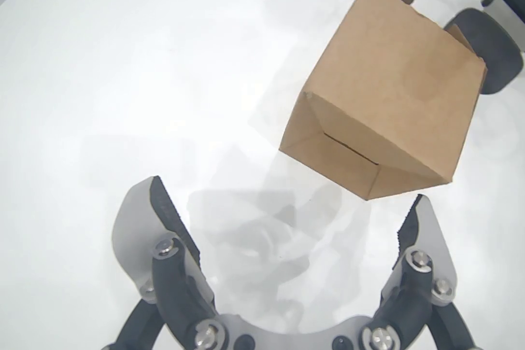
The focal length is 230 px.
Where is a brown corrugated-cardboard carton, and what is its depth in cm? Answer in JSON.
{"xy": [380, 117], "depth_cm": 10.3}
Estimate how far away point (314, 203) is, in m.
0.171
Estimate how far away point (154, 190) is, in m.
0.095
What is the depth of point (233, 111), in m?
0.170
